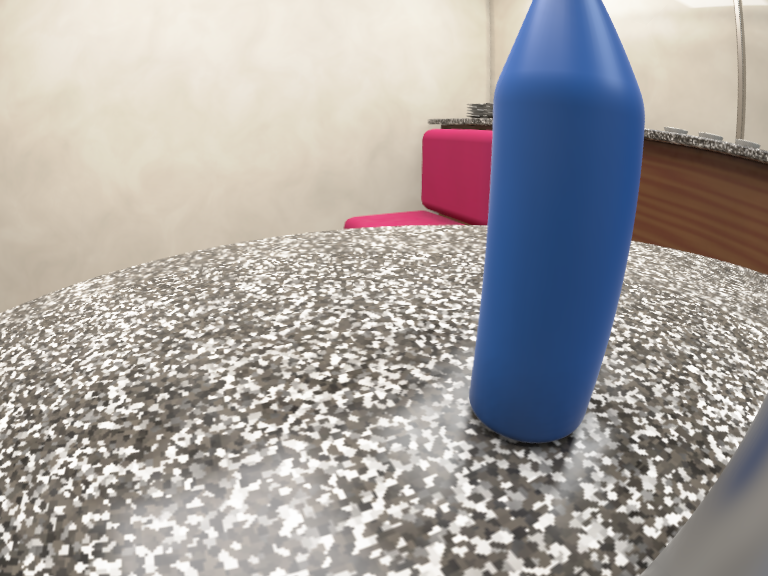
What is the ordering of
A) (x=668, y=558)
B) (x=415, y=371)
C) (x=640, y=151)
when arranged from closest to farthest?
(x=668, y=558)
(x=640, y=151)
(x=415, y=371)

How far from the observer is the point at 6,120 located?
1.46 metres

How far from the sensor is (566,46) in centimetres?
10.0

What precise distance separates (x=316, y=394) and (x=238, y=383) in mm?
45

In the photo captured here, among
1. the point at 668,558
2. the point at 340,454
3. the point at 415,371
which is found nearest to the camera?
the point at 668,558

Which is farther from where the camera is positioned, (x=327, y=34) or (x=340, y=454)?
(x=327, y=34)

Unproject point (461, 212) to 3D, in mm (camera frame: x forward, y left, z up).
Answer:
(1495, -306, 298)

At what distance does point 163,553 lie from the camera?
0.10 metres

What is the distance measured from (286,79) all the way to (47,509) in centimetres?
261.5

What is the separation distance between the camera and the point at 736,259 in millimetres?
1026

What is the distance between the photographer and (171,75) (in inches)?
74.86

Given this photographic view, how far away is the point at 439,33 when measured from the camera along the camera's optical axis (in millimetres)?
2508

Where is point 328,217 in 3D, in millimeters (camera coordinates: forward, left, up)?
(2700, 392, 498)

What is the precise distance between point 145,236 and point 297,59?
1520 millimetres

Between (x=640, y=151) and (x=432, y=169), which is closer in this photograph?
(x=640, y=151)

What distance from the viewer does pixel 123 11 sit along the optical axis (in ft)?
5.20

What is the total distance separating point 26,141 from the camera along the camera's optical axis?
62.54 inches

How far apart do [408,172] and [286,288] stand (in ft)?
8.77

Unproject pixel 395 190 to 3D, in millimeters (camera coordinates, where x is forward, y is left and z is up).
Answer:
(2844, -86, 728)

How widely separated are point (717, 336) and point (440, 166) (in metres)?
1.45

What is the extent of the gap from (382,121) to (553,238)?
9.013 ft

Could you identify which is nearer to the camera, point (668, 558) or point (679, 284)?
point (668, 558)

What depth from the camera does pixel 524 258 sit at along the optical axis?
129 millimetres
